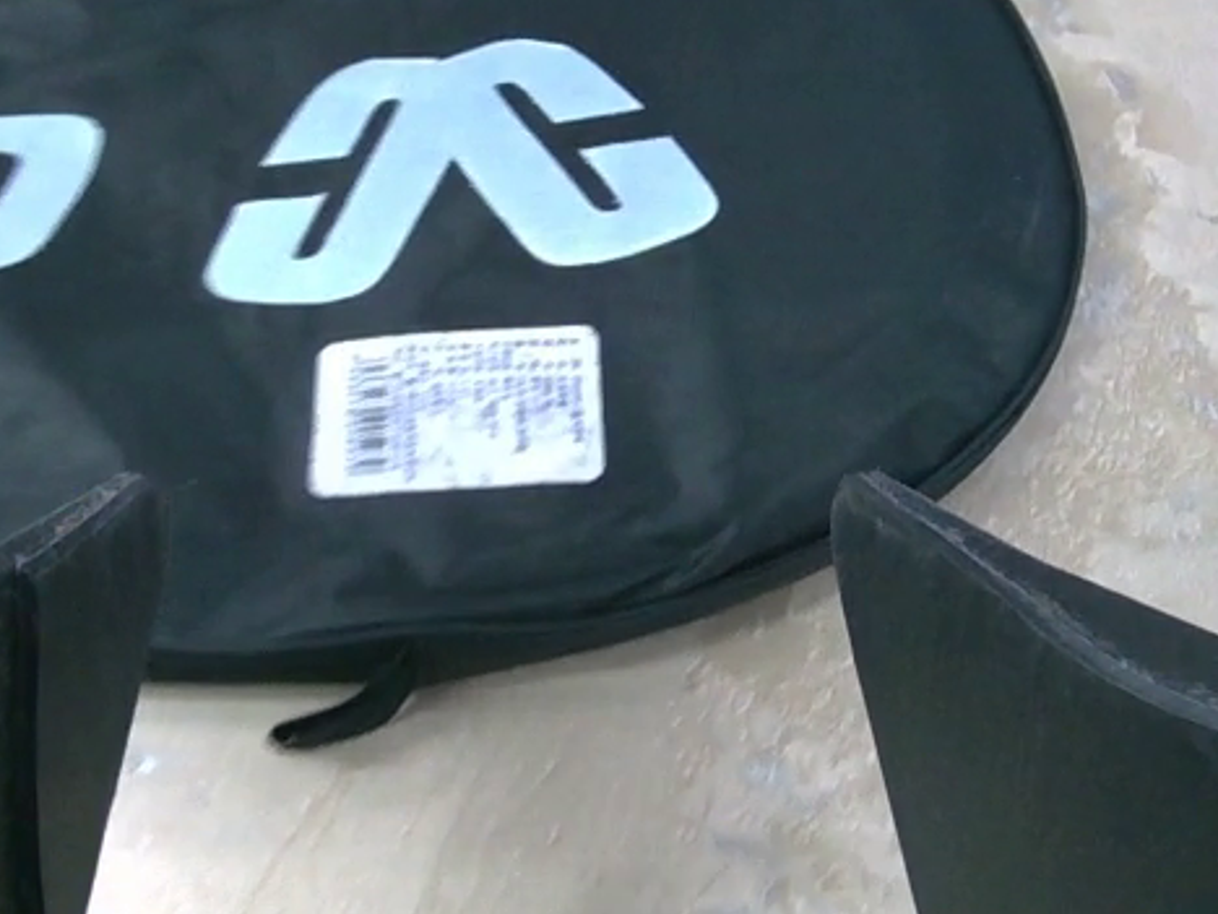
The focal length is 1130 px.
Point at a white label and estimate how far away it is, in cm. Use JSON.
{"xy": [454, 412], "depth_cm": 23.2}
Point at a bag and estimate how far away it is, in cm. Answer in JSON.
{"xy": [454, 193], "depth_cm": 25.3}
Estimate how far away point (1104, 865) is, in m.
0.082
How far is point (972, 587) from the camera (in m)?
0.105
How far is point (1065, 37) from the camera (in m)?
0.296
